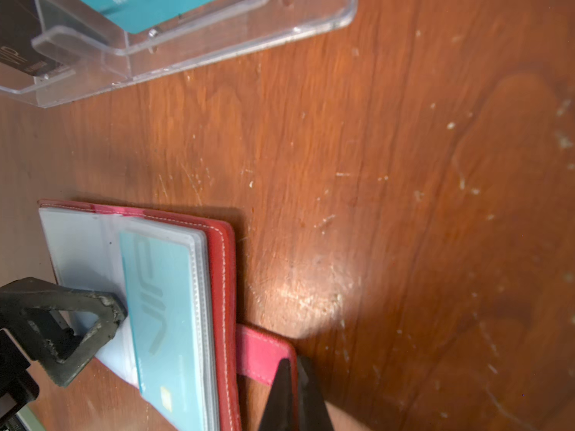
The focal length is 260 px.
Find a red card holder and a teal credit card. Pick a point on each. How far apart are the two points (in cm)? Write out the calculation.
Red card holder: at (249, 352), depth ≈ 10.4 cm
Teal credit card: at (156, 261), depth ≈ 10.3 cm
Difference across the image ≈ 5.0 cm
Depth difference = 10.4 − 10.3 = 0.1 cm
Straight-line distance = √(difference across the image² + depth difference²) = √(5.0² + 0.1²) = 5.0 cm
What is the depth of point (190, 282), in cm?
9.4
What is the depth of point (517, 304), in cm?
6.2
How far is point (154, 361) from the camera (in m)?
0.118
